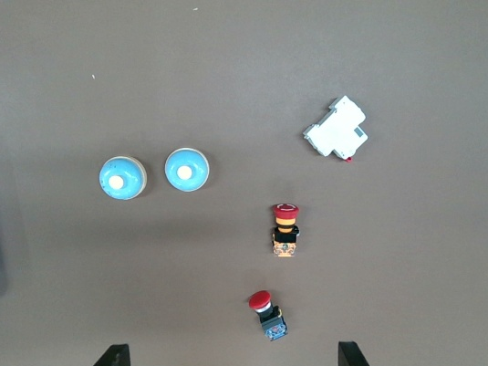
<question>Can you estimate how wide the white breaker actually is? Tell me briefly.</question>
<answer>Best guess: 80 millimetres.</answer>
